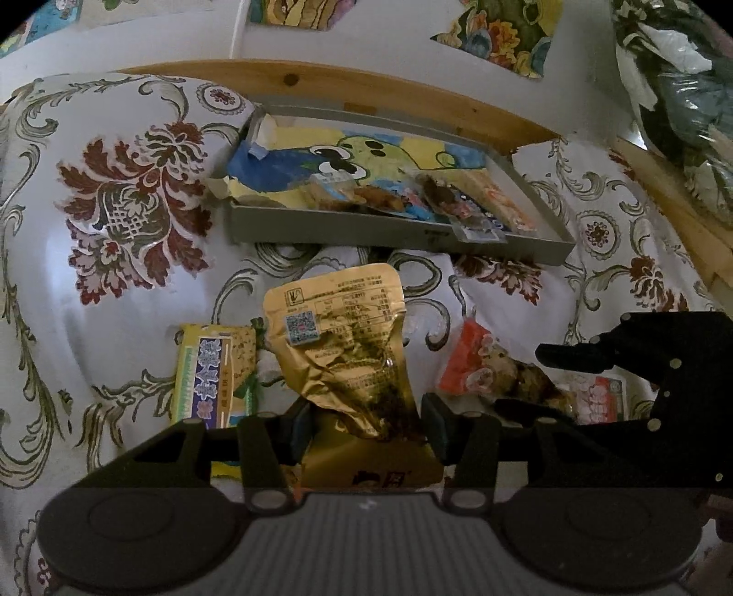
Question: Estimate the true distance between the point at column 147, row 281 and the point at column 117, row 464. [centimetres] Round it.
Answer: About 19 centimeters apart.

Question: Is it the case that the point at column 373, row 156 is closer to the camera than the point at column 354, row 287?
Answer: No.

Question: How far back from the lens is the point at column 147, row 281? [centimetres] Round it.
Answer: 21 centimeters.

Question: Please tell me the depth of the point at column 117, row 464 as seen from the camera. [centimetres] Round it.
Answer: Roughly 6 centimeters from the viewpoint.

